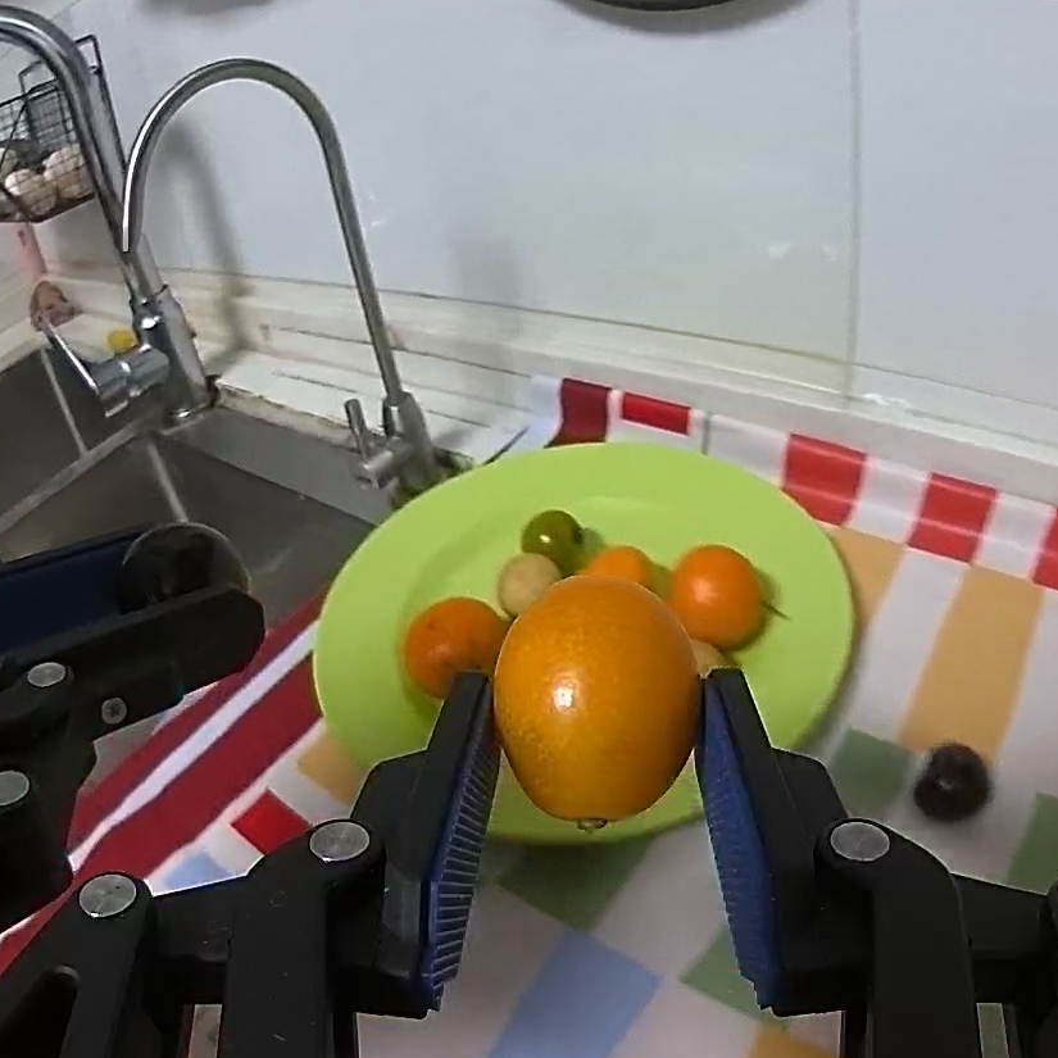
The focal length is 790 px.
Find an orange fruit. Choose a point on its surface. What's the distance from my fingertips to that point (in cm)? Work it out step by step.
Where the fingertips would meet: pixel (603, 697), depth ~ 12.9 cm
Orange fruit: pixel (595, 682), depth ~ 10.5 cm
Ahead = object depth - fingertip depth = 10.5 - 12.9 = -2.4 cm
Right of the fingertips ~ -0.1 cm
Down from the fingertips ~ -0.9 cm
Distance = sqrt(ahead**2 + right**2 + down**2) = sqrt((-2.4)**2 + (-0.1)**2 + (-0.9)**2) = 2.6 cm
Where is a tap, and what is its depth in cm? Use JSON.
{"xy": [395, 457], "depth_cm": 42.2}
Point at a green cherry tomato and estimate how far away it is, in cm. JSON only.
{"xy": [553, 531], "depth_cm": 34.4}
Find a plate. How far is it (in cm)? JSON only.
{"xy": [659, 496], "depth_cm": 37.8}
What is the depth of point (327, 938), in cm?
6.5
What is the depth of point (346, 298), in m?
0.55
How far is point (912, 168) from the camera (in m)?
0.30
